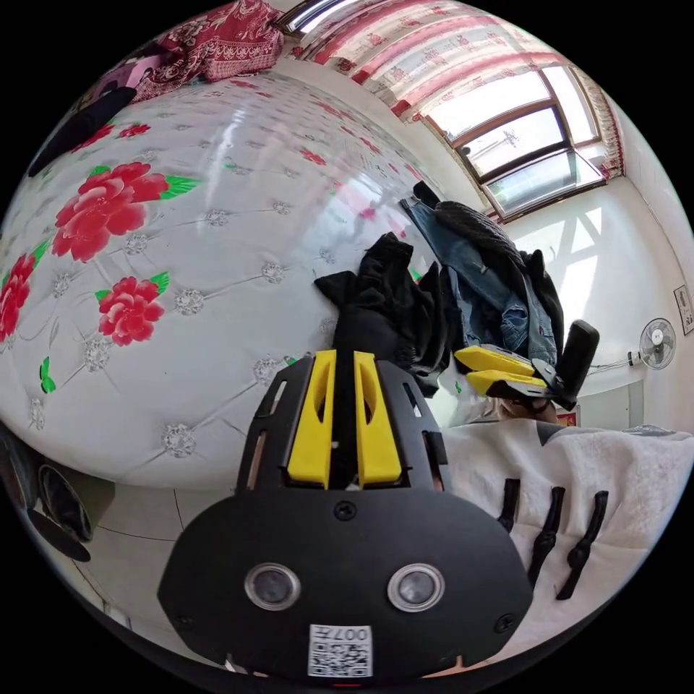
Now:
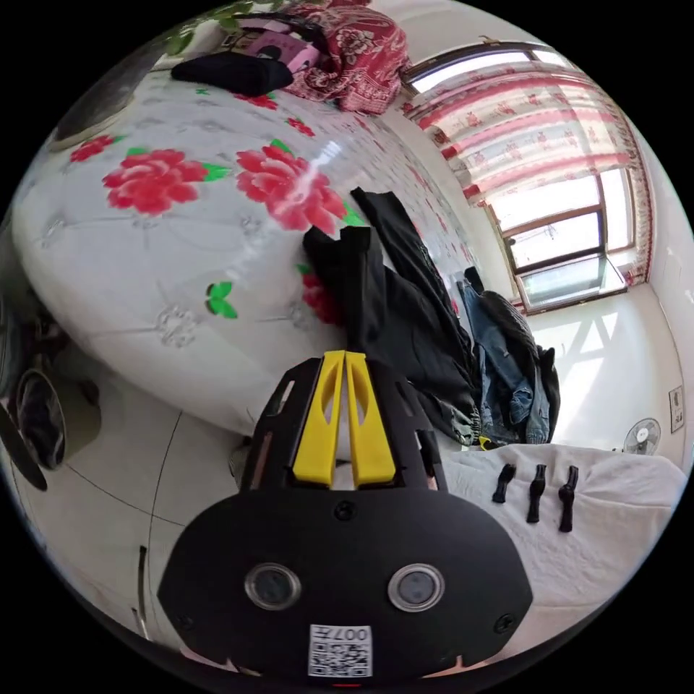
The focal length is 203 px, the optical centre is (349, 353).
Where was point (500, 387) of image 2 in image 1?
[485, 310]
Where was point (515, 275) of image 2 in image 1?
[480, 184]
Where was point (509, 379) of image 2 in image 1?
[494, 298]
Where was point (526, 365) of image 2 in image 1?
[511, 277]
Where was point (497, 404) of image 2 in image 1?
[487, 331]
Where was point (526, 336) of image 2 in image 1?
[503, 243]
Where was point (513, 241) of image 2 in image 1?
[467, 149]
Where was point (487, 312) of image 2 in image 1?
[448, 226]
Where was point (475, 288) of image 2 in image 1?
[428, 203]
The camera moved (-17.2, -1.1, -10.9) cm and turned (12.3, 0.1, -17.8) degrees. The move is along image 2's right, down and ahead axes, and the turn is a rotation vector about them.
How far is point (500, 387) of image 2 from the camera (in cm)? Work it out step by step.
Match in image 1: (485, 310)
Lens distortion: too large to triangulate
Estimated depth ≈ 75.2 cm
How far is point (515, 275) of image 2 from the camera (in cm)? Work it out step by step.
Match in image 1: (480, 184)
Lens distortion: too large to triangulate
Estimated depth ≈ 196.6 cm
